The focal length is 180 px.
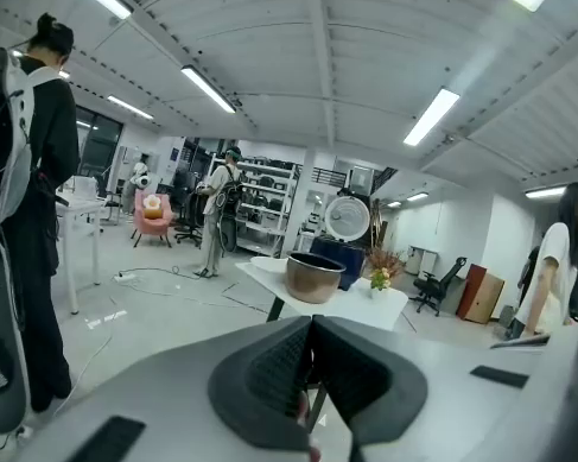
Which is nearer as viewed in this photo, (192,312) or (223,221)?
(192,312)

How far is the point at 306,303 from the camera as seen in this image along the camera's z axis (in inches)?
24.17

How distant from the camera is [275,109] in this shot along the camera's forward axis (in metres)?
3.004

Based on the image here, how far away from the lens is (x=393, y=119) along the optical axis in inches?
88.20

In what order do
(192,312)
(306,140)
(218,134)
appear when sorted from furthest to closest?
(218,134), (306,140), (192,312)

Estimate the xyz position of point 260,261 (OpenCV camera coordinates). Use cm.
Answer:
(-13.8, 14.8, 85.5)

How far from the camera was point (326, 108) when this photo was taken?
2.322 meters

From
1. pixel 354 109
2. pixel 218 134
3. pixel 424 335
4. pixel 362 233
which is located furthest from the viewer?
pixel 218 134

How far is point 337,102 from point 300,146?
5.219 ft

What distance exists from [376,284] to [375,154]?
11.814 feet

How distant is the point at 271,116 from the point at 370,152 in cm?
223.3

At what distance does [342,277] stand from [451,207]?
4596 millimetres

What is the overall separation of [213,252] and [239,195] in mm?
796

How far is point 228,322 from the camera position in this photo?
1.484 meters

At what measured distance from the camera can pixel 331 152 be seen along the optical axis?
3650 mm

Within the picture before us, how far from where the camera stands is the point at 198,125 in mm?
4364

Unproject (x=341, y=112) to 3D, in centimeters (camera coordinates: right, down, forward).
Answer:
(82.2, -196.3, 254.9)

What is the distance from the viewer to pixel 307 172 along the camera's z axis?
3.779 meters

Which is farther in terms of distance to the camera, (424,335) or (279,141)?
(279,141)

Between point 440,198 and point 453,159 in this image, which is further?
point 440,198

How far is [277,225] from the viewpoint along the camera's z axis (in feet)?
11.519

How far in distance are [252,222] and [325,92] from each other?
2796 millimetres

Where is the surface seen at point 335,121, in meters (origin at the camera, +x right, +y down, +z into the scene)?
(0.806, -1.992, 2.885)
